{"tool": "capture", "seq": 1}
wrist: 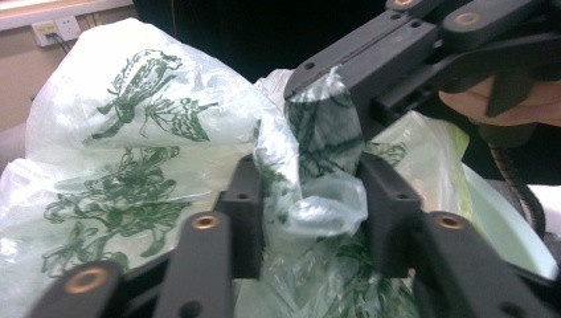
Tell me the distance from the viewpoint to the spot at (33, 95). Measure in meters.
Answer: 1.20 m
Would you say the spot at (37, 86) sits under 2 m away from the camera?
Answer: yes
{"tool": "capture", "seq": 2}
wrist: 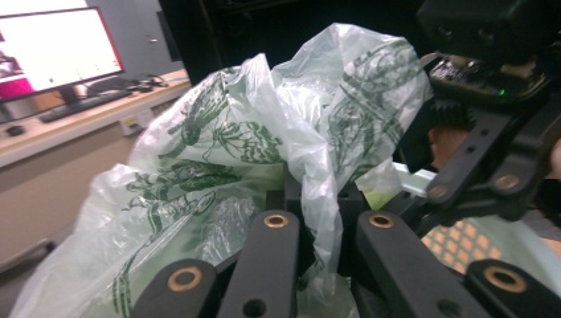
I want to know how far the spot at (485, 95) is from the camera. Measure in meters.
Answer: 0.14 m
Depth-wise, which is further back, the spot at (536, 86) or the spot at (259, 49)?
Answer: the spot at (259, 49)
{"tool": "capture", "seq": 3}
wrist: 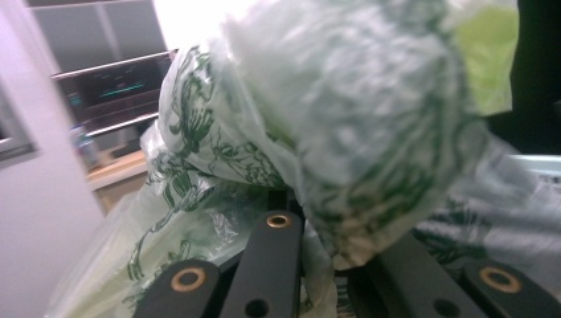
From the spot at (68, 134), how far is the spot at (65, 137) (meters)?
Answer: 0.02 m
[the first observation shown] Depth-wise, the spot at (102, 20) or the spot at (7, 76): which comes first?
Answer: the spot at (7, 76)
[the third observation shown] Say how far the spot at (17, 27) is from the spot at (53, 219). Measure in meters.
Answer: 0.77 m
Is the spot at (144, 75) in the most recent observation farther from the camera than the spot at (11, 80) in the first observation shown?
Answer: yes
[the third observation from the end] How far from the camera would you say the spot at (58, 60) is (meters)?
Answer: 1.24 m
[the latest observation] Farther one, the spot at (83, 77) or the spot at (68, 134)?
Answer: the spot at (83, 77)
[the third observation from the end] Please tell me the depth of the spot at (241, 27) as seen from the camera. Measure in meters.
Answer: 1.32 m
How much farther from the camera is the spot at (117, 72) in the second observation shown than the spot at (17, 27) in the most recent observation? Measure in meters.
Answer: 0.57 m
